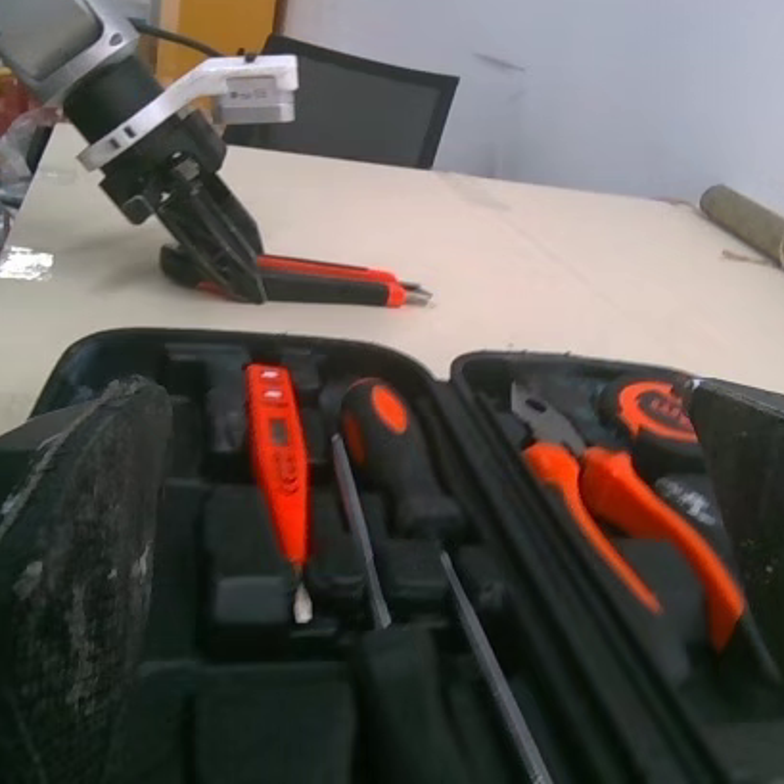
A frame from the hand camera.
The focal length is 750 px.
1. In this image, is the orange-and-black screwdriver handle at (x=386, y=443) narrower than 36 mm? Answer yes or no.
yes
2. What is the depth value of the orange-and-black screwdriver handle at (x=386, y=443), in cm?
25.7 cm
